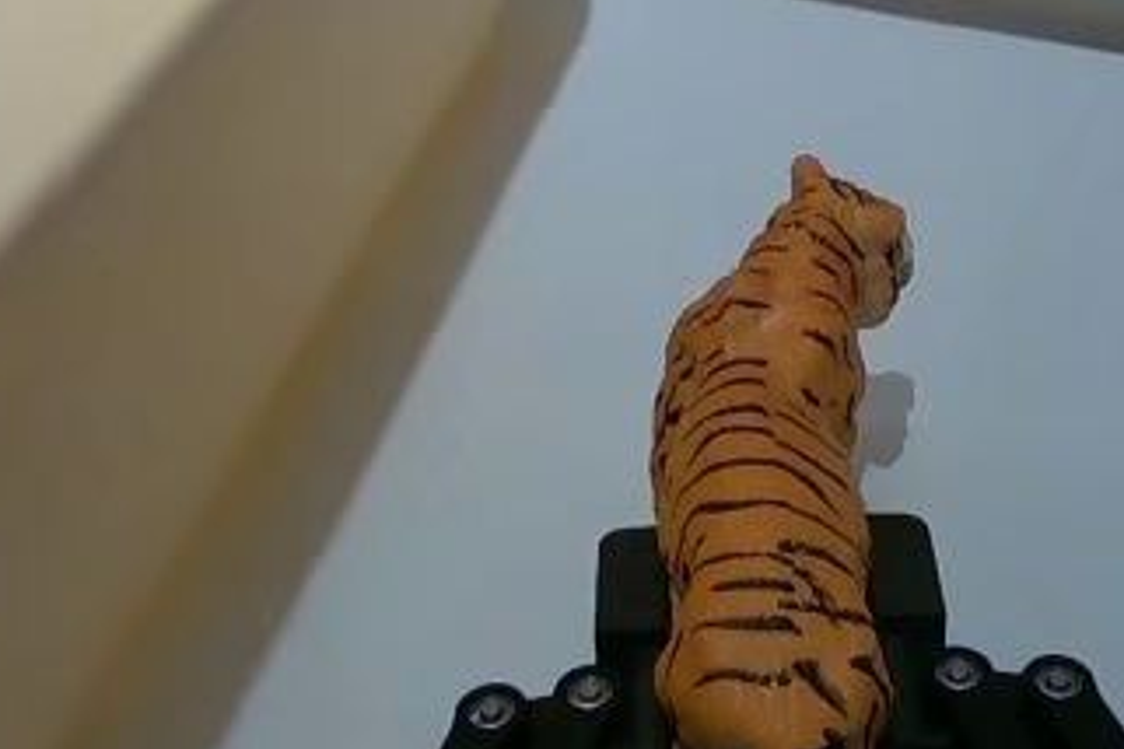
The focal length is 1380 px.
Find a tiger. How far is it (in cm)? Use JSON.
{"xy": [772, 670], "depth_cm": 14.7}
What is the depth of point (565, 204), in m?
0.257
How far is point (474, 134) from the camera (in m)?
0.268
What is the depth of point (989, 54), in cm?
29.9
